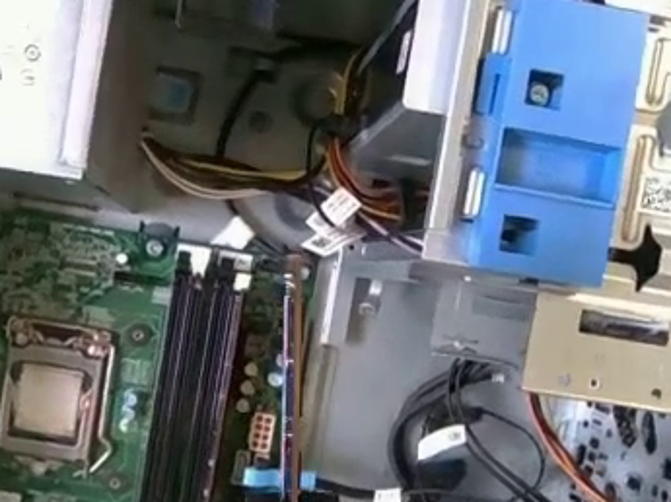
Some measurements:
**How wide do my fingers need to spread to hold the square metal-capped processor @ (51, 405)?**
Approx. 2.0 in.

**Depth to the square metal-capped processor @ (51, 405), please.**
Approx. 14.8 in.

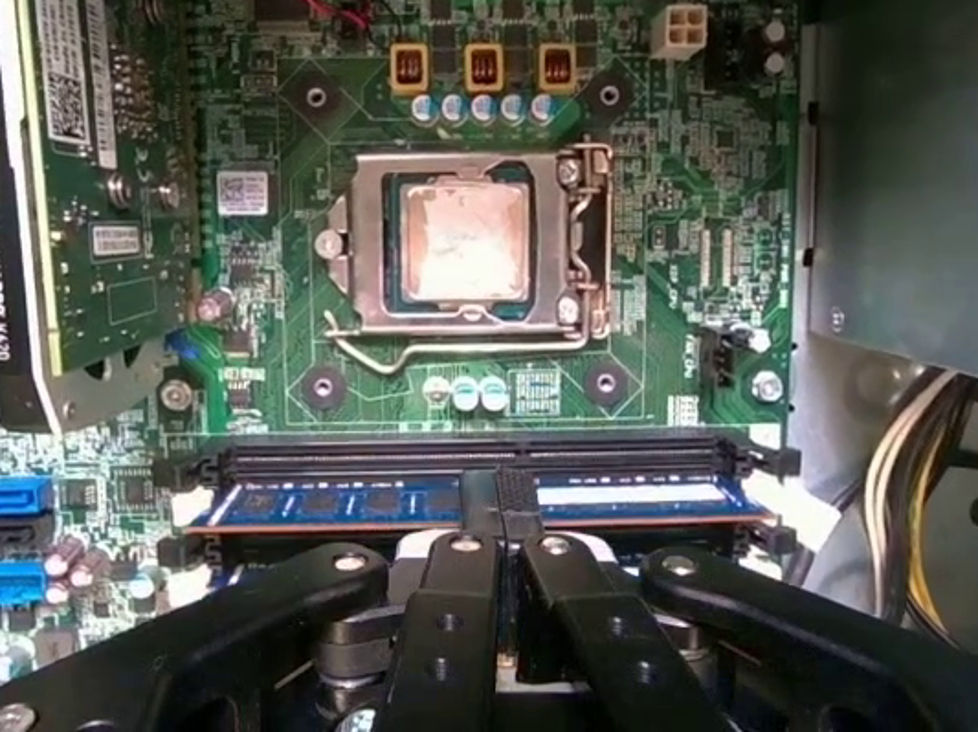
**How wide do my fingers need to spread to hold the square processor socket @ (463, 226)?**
Approx. 1.3 in.

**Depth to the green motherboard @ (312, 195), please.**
Approx. 7.4 in.

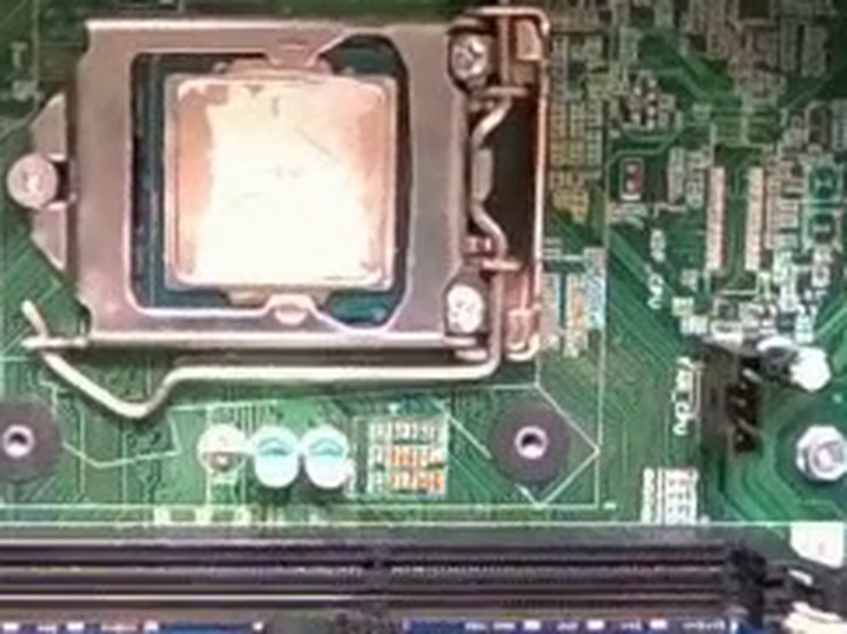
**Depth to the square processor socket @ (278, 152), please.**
Approx. 7.6 in.

